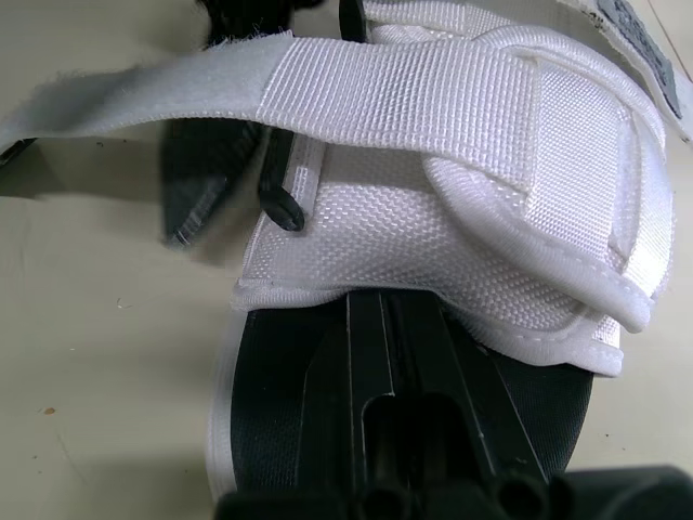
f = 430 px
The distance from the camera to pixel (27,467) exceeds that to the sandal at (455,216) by 2.2 cm.
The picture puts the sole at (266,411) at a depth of 9.7 cm.
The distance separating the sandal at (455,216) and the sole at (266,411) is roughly 6.0 cm.
